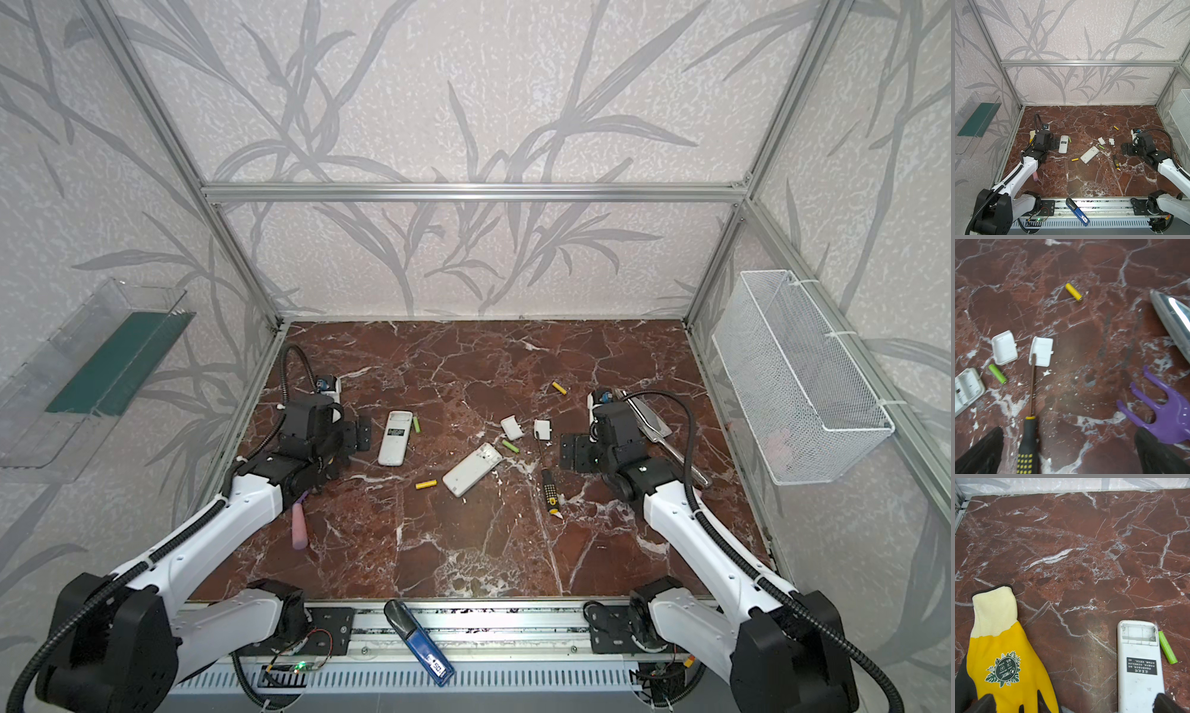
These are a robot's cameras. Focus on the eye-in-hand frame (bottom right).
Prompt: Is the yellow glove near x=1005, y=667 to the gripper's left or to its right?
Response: left

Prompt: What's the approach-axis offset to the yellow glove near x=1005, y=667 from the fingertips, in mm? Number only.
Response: 95

